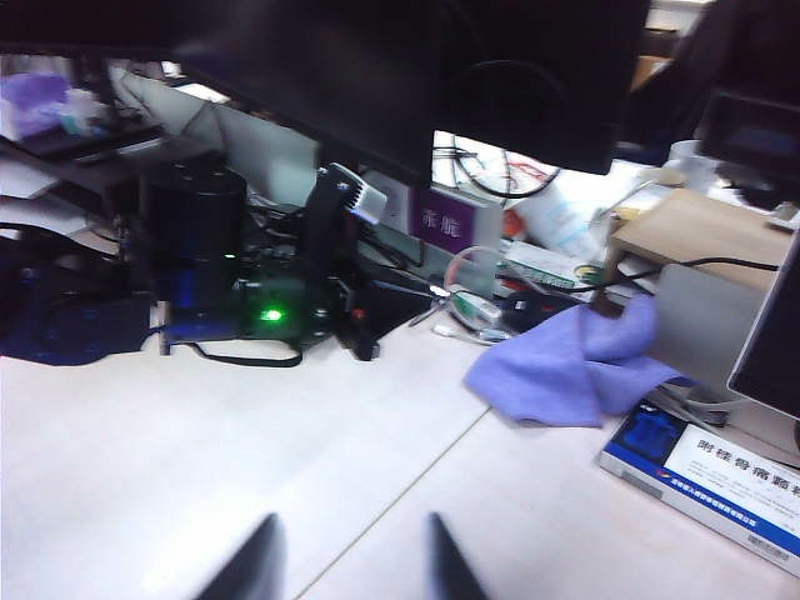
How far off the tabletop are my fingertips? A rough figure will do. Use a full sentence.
The fingertips are 381 millimetres off the tabletop.
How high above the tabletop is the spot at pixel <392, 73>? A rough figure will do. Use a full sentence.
Measured up from the tabletop, the spot at pixel <392, 73> is at 332 millimetres.
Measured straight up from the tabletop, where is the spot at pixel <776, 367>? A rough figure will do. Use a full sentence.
The spot at pixel <776, 367> is 211 millimetres above the tabletop.
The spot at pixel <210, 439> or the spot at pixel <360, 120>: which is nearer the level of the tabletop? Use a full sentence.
Of the spot at pixel <210, 439> and the spot at pixel <360, 120>, the spot at pixel <210, 439> is lower.
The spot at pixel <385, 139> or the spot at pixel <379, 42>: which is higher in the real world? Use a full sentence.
The one that's higher is the spot at pixel <379, 42>.
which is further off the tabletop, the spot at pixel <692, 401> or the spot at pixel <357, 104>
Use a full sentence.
Of the spot at pixel <692, 401> and the spot at pixel <357, 104>, the spot at pixel <357, 104> is higher.
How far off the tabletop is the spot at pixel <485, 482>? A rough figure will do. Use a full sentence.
The spot at pixel <485, 482> is 0 millimetres above the tabletop.
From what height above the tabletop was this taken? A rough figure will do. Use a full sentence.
The lens's height over the tabletop is 467 millimetres.
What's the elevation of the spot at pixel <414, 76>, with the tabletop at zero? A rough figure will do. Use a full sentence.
The spot at pixel <414, 76> is 335 millimetres above the tabletop.
